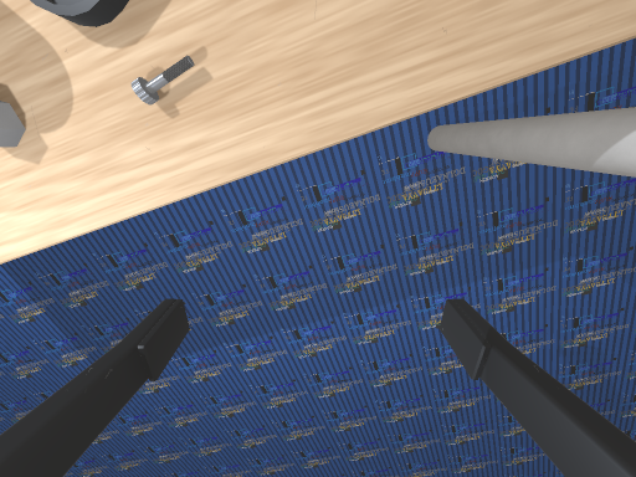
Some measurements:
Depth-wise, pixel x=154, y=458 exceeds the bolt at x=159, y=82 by 160.2 centimeters.
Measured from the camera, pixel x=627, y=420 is 150.7 centimeters away.
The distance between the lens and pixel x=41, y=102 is 22.3 centimeters.
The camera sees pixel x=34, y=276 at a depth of 122.3 centimeters.
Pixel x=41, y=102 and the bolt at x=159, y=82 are 12.1 centimeters apart.
